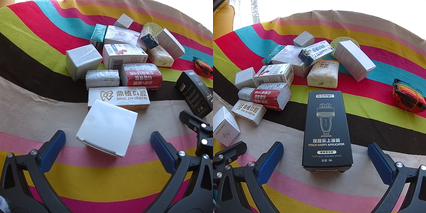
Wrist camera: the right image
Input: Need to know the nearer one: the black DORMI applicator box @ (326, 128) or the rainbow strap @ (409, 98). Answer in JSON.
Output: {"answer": "black DORMI applicator box"}
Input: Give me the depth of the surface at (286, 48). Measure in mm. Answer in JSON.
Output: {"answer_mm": 204}
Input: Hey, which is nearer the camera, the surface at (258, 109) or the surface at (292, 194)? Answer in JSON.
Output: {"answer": "surface at (292, 194)"}
